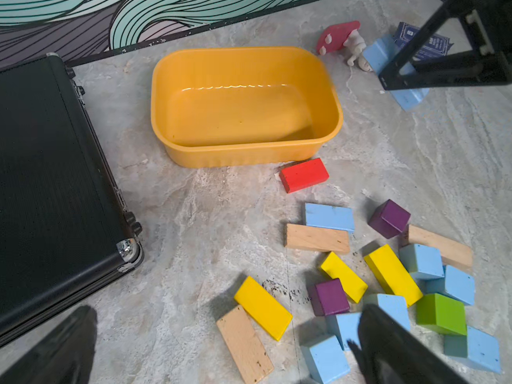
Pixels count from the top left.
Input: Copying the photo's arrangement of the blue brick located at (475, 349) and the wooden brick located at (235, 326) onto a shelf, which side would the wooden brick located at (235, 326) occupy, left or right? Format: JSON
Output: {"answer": "left"}
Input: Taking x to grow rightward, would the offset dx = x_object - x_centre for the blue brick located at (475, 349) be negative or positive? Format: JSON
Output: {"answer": "positive"}
